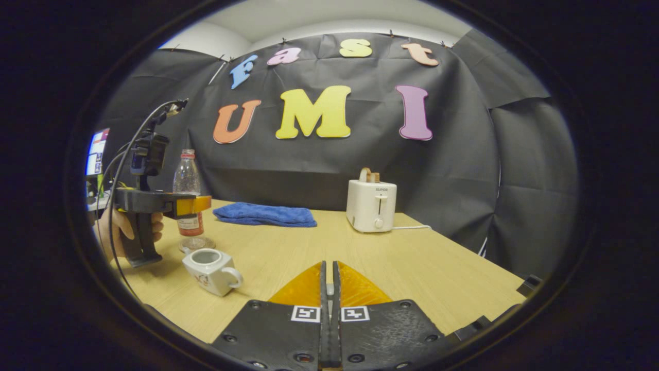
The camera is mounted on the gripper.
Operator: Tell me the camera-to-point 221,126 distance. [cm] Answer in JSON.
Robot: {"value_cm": 79.5}
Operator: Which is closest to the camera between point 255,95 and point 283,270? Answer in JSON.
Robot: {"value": "point 283,270"}
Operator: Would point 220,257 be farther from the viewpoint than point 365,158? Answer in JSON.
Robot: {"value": false}
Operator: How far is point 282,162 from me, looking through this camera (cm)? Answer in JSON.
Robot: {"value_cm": 75.5}
